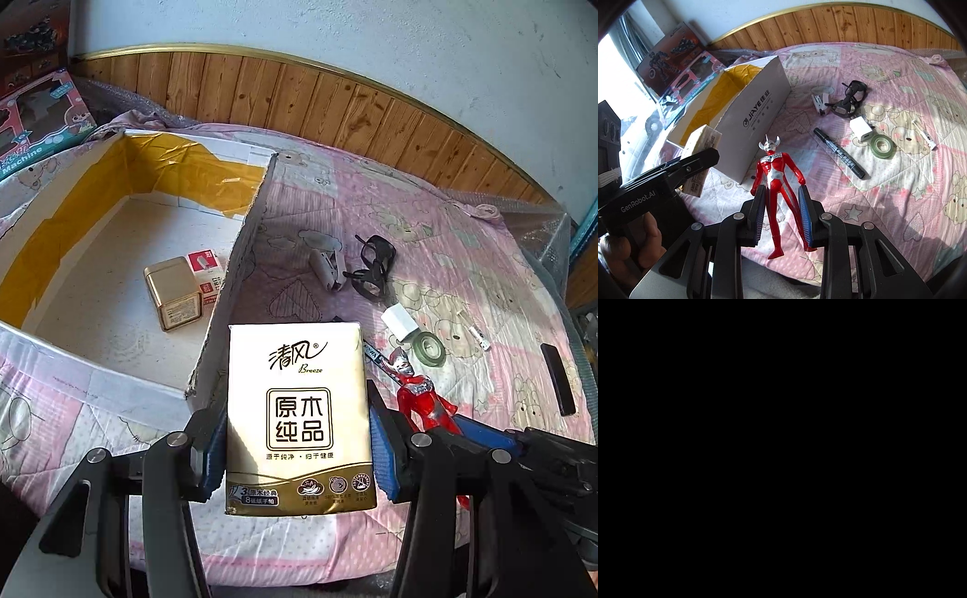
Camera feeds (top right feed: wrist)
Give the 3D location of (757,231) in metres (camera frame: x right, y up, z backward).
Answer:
(-0.014, -0.045, -0.072)

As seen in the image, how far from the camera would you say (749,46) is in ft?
2.120

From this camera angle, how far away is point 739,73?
403mm

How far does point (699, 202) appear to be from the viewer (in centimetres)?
30.2

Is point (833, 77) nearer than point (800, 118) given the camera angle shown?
No

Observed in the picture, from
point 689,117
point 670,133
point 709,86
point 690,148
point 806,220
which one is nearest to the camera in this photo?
point 806,220

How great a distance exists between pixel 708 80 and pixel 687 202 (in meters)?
0.606

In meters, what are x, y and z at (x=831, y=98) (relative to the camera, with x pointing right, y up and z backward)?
(0.129, 0.139, -0.328)

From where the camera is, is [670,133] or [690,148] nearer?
[690,148]

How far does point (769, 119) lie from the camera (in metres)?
0.335

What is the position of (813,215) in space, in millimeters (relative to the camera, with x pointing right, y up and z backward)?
(20, -39, -79)

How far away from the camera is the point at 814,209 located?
86 millimetres

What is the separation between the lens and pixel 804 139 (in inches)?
11.46

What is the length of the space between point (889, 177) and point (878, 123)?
0.399ft

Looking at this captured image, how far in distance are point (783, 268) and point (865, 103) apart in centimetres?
38.2

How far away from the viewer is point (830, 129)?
28.0cm

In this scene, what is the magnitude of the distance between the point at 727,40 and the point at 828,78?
703 mm

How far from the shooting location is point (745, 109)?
0.259 metres

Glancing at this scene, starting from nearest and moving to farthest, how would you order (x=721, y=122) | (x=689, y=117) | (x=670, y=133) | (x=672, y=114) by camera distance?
(x=721, y=122) → (x=670, y=133) → (x=689, y=117) → (x=672, y=114)

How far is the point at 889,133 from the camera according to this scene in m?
0.226

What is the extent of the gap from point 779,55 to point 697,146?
2.236 feet

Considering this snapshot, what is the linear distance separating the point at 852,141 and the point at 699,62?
0.915m

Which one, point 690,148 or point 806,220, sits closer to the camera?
point 806,220
